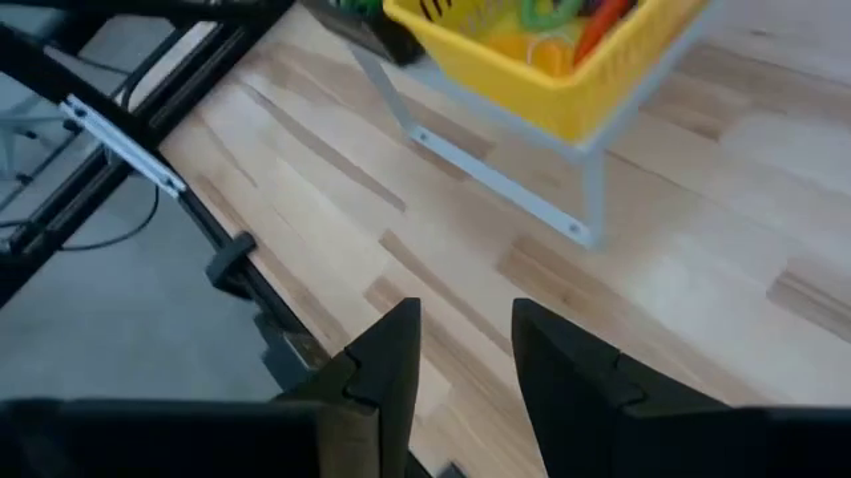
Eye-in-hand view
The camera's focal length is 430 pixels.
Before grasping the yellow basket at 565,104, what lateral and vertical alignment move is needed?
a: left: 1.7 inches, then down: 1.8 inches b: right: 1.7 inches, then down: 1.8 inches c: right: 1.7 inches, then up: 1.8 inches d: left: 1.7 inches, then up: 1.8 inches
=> c
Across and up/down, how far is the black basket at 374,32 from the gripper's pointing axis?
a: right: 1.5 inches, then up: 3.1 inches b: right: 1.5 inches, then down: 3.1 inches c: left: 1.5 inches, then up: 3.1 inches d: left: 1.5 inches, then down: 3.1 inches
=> c
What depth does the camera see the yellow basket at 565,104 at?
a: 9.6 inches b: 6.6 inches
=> b
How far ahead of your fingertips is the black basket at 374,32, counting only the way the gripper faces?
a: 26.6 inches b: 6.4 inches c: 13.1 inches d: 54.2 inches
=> b
